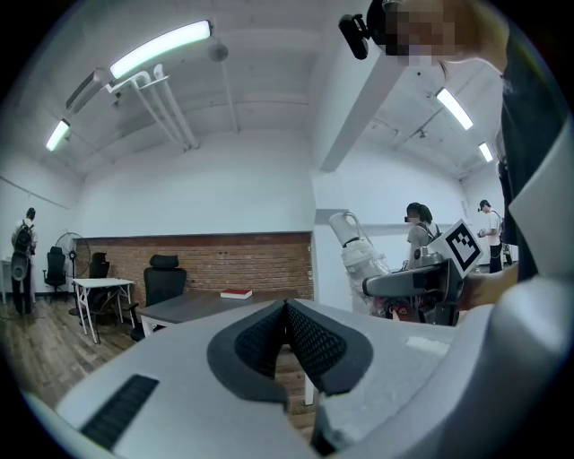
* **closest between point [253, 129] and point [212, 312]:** point [212, 312]
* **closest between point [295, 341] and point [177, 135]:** point [295, 341]
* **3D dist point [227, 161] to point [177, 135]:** 0.93 m
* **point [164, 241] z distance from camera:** 1.58 m
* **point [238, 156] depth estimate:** 1.81 m
